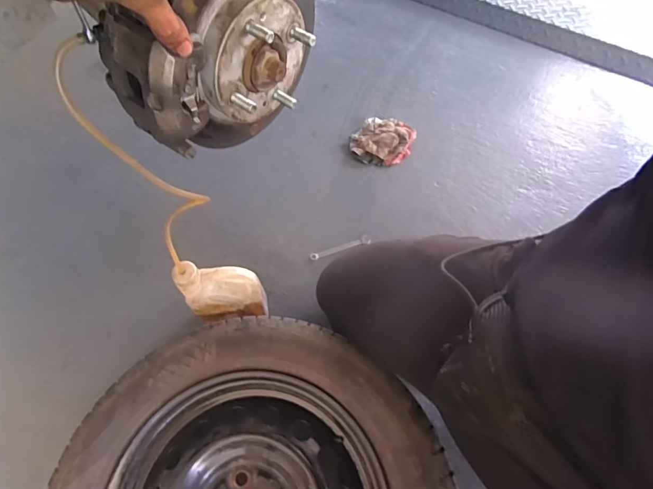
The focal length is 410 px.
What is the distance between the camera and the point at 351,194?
0.980m

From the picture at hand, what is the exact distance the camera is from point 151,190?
1013mm

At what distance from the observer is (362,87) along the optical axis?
1.200 meters

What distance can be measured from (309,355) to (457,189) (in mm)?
572

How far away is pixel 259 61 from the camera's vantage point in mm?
428

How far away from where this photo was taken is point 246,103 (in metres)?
0.433

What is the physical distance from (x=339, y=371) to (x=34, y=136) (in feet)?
3.159

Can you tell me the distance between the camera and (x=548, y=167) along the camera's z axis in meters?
1.013

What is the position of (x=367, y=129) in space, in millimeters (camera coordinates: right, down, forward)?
(106, -302, 1087)

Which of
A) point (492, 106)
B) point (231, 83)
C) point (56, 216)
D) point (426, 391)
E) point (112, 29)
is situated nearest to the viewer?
point (112, 29)

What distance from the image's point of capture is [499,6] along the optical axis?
4.280 feet

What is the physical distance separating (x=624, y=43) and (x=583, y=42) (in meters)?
0.098

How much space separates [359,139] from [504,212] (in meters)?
0.389

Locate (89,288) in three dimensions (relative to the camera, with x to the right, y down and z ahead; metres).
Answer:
(-0.528, 0.099, 0.892)

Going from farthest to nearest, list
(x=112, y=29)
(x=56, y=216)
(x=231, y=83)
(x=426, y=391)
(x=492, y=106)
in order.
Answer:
(x=492, y=106) > (x=56, y=216) > (x=426, y=391) > (x=231, y=83) > (x=112, y=29)

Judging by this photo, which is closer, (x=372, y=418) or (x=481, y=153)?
(x=372, y=418)

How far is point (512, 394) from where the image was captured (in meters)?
0.361

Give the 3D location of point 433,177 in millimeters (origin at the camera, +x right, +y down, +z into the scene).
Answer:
(257, -162, 1009)

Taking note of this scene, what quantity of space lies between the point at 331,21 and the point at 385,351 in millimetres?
1128

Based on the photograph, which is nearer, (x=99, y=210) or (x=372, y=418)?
(x=372, y=418)

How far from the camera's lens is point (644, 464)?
27.8 centimetres

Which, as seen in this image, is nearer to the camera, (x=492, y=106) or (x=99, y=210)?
(x=99, y=210)

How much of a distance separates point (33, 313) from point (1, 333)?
6.4 centimetres
